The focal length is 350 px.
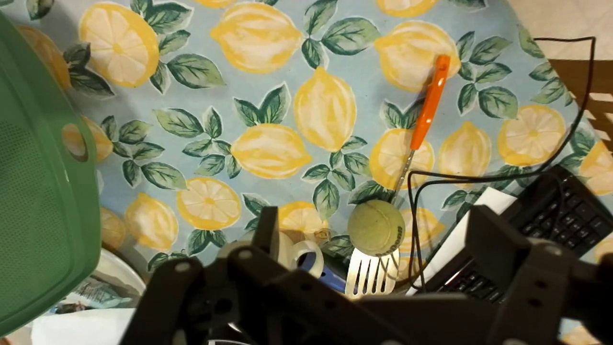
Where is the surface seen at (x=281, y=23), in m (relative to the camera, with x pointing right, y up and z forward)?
(-0.027, 0.151, 0.350)

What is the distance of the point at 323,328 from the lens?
0.256 ft

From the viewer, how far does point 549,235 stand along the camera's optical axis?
1.400ft

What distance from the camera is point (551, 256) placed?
11.1 cm

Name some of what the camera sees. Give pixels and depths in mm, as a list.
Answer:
- slotted spatula (373,273): 455 mm
- yellow-green tennis ball (376,227): 384 mm

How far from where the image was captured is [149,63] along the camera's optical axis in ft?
1.187

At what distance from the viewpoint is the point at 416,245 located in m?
0.465

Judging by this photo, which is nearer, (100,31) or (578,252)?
(100,31)

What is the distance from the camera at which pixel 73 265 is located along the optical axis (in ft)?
1.251

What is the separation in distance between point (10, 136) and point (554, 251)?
1.364ft

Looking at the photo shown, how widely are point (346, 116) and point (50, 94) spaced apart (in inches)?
11.78

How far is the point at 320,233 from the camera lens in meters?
0.451

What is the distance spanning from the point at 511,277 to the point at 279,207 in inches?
12.76

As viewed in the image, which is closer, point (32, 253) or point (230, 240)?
point (32, 253)

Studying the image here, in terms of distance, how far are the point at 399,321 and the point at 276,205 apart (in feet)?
1.147

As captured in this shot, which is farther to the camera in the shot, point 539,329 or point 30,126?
point 30,126

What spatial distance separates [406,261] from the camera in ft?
1.560

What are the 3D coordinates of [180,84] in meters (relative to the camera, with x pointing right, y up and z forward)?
(-0.135, 0.096, 0.371)
